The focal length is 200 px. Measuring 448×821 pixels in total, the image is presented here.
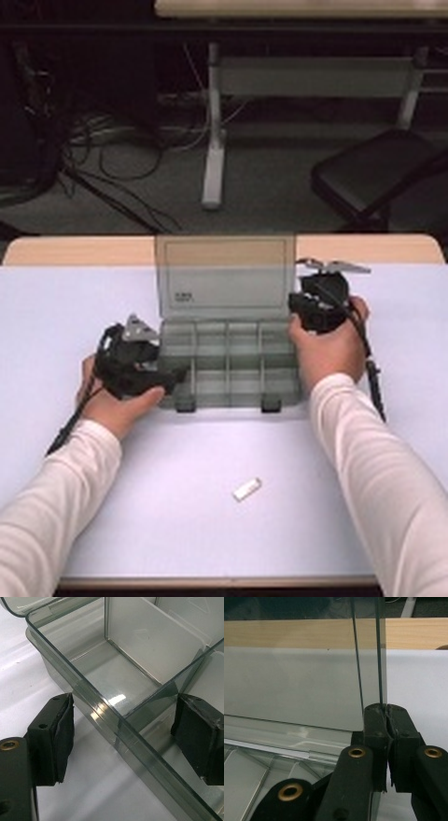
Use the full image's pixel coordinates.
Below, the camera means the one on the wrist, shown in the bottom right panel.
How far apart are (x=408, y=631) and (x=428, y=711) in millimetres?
150

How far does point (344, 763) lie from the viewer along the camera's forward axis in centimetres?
6.5

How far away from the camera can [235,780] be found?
15.1cm

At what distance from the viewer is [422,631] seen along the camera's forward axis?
26.0 centimetres

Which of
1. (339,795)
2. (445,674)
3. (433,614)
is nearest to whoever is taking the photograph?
(339,795)

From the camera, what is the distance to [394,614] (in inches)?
53.61

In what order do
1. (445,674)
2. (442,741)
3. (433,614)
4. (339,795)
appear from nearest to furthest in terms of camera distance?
(339,795) → (442,741) → (445,674) → (433,614)

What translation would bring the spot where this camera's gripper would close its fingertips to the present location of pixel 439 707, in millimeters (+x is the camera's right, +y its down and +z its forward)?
(63, -7, 55)

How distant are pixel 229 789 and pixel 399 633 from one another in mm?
257

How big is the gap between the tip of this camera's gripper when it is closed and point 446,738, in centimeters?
7.3

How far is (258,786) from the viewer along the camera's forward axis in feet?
0.556

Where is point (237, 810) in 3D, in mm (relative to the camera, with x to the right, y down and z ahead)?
(-69, 72, 155)

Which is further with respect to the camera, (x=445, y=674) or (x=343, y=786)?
(x=445, y=674)

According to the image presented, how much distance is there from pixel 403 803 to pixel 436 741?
5.3 centimetres

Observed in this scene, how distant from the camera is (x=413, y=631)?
265 millimetres

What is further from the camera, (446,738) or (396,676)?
(396,676)

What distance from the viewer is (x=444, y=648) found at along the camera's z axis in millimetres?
232

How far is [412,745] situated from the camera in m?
0.074

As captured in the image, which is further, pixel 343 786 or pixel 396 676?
pixel 396 676

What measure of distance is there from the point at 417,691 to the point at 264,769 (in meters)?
0.147

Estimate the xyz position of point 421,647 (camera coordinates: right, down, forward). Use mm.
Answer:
(108, -78, 244)

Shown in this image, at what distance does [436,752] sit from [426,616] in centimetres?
147.1

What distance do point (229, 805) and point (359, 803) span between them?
13.2 cm

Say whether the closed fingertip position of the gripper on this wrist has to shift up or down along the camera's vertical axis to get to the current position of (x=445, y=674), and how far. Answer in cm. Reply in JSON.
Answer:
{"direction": "up", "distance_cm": 4.0}

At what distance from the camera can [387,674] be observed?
0.668ft

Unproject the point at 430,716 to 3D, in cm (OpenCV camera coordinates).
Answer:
(8.0, 0.7, 16.2)

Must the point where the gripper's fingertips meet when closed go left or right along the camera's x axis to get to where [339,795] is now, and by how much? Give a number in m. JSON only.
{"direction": "left", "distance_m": 0.025}
